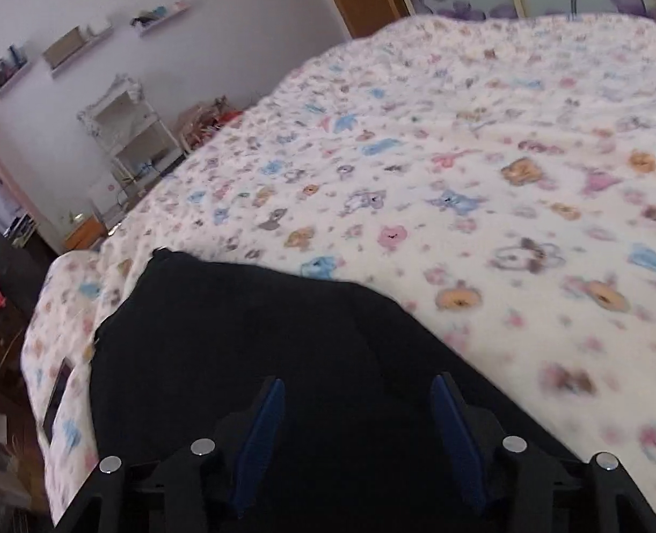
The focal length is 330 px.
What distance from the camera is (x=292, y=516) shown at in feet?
0.407

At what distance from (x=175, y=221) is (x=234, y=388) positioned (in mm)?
383

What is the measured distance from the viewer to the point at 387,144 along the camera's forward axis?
0.350 metres

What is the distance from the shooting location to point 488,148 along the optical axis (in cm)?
26.6

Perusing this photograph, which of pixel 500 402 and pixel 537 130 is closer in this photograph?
pixel 500 402

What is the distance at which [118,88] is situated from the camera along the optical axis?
1.454 meters

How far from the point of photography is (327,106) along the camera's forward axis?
0.546 metres

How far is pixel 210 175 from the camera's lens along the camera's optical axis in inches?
21.40

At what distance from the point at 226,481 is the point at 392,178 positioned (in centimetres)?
28.6

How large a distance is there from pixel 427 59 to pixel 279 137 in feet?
1.076

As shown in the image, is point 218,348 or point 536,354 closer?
point 536,354

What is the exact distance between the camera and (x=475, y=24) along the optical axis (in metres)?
0.626

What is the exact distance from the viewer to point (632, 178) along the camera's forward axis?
164 millimetres

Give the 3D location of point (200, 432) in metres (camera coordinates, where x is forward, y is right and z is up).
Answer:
(0.182, -0.084, -0.103)

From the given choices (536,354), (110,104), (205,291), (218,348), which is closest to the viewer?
(536,354)

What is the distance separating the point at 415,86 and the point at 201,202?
1.250 ft

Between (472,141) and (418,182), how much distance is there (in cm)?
7.4

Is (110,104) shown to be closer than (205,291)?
No

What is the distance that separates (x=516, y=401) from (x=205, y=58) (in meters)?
2.590

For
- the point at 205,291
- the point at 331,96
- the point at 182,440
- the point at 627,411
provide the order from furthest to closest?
1. the point at 331,96
2. the point at 205,291
3. the point at 182,440
4. the point at 627,411

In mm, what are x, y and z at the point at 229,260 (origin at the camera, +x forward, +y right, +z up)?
(345, -106, 8)

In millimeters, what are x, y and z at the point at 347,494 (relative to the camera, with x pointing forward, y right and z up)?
(124, 7, -102)

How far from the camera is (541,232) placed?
0.183 m
